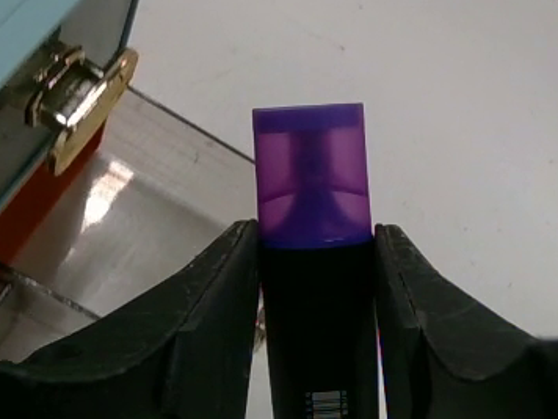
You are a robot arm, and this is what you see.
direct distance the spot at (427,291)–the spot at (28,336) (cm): 20
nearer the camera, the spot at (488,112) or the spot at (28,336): spot at (28,336)
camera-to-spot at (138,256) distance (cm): 28
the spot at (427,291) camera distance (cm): 10
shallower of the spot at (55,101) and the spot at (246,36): spot at (55,101)
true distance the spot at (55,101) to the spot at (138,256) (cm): 12
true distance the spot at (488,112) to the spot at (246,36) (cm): 16
